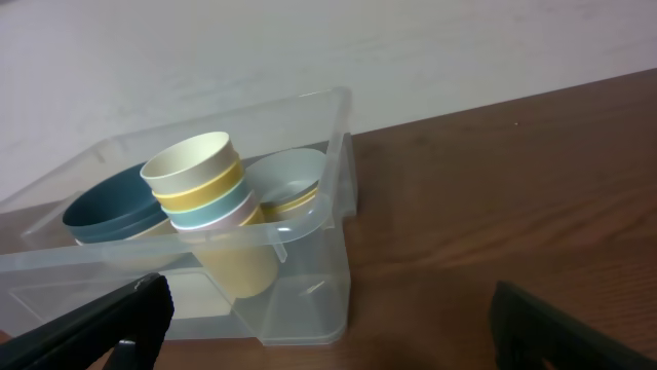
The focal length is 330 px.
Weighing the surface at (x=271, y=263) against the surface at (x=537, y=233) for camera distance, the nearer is the surface at (x=271, y=263).
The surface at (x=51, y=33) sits 21.7 inches from the camera.
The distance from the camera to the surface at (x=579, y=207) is 12.8 inches.
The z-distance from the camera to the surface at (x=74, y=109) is 24.4 inches.
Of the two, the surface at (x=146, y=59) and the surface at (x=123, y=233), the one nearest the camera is the surface at (x=123, y=233).
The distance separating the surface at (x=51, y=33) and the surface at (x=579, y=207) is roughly 31.1 inches.
